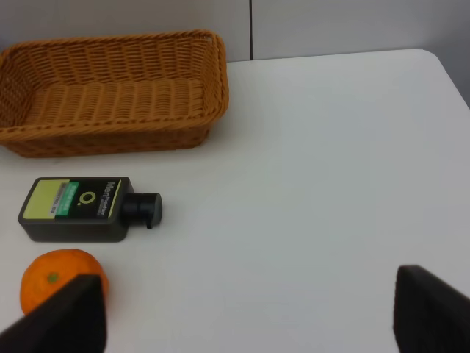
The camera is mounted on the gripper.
How far from the tips of my gripper is the tan basket located at (x=111, y=135) in centimeters?
41.4 centimeters

how far in front of the tool tip is the dark bottle located at (x=77, y=209), along the approach
Answer in centimeters.
28.6 centimeters

Looking at the gripper, is the dark bottle located at (x=77, y=209) off to its left or its right?
left

